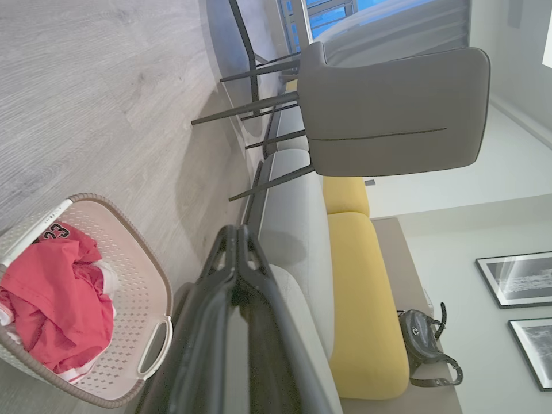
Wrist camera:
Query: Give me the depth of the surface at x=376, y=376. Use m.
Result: 1.52 m
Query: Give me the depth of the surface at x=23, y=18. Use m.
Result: 0.44 m
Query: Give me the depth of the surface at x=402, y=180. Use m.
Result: 2.95 m
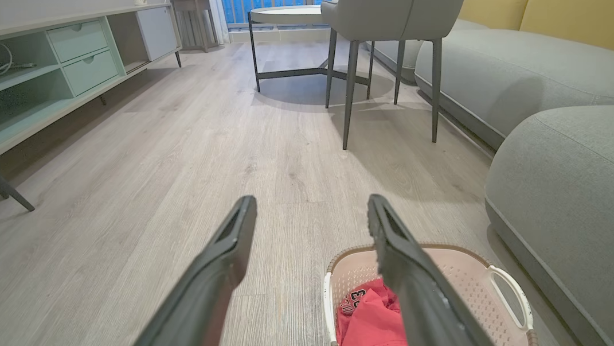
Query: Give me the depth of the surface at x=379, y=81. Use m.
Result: 1.86 m
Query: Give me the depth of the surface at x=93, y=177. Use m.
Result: 1.07 m
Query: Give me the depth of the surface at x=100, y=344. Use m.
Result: 0.56 m
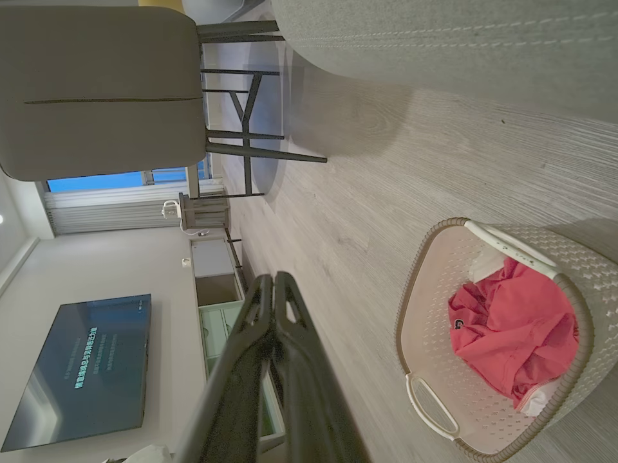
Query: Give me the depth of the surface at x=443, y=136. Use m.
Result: 0.62 m
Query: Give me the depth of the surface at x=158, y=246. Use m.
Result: 3.30 m
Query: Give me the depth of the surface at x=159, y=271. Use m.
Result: 2.96 m
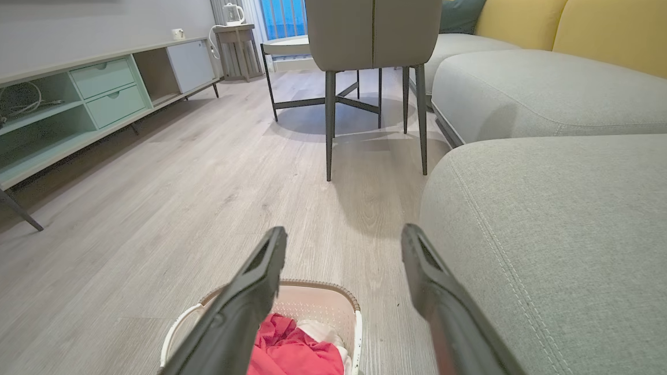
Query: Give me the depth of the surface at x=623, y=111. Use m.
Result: 0.58 m
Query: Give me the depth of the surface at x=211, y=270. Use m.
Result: 0.80 m
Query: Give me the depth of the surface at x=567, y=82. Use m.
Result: 0.77 m
